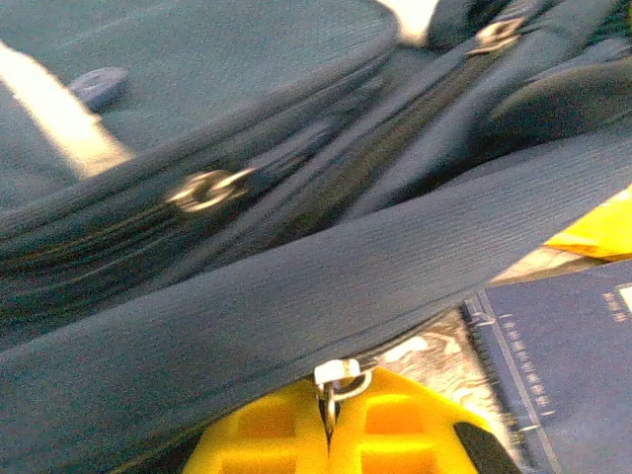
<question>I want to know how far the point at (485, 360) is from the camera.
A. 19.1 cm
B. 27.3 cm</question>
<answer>A. 19.1 cm</answer>
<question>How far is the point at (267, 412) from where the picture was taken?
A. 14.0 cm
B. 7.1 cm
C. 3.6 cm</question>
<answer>B. 7.1 cm</answer>
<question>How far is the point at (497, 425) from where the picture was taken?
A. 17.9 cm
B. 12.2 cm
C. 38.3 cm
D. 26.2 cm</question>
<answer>A. 17.9 cm</answer>
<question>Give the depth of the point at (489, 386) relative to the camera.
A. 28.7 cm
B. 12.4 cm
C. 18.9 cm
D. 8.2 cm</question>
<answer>C. 18.9 cm</answer>
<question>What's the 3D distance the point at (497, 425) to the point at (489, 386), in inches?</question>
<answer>0.7 in</answer>
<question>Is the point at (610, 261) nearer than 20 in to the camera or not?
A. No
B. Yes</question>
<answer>B. Yes</answer>
